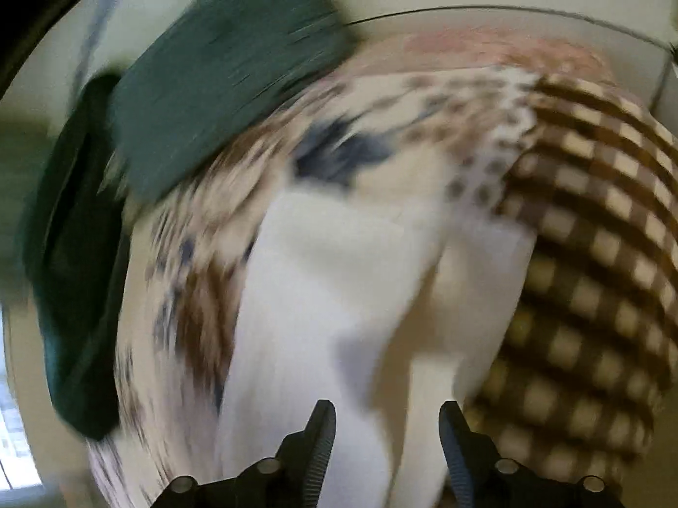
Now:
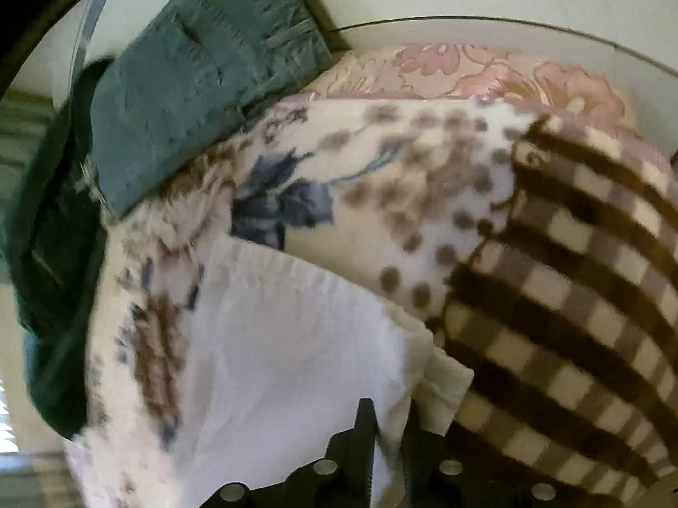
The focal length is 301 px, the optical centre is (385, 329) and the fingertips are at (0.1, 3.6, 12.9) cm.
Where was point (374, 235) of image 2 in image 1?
[433, 162]
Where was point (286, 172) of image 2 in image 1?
[340, 131]
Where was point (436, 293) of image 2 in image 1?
[493, 192]
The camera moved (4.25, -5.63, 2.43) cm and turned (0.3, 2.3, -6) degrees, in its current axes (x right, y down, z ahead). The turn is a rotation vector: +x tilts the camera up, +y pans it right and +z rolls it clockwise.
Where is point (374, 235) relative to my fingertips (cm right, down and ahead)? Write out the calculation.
Same point in image 1: (433, 162)
Lens distortion: too large to triangulate
Estimated depth ≈ 15.1 cm
Right of the camera ≈ -0.5 cm
Down from the camera ≈ -4.9 cm
From the fingertips = (right, down, depth) - fingertips = (-0.5, -4.9, 15.1) - (0.1, 3.6, 12.9) = (-0.6, -8.5, 2.2) cm
Would the fingertips close on that exact spot? no
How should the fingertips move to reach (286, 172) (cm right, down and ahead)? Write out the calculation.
Same point in image 1: (340, 131)
Lens distortion: too large to triangulate
Estimated depth ≈ 18.6 cm
Right of the camera ≈ -7.1 cm
Down from the camera ≈ -11.3 cm
From the fingertips = (right, down, depth) - fingertips = (-7.1, -11.3, 18.6) - (0.1, 3.6, 12.9) = (-7.2, -14.9, 5.7) cm
Would the fingertips close on that exact spot? no
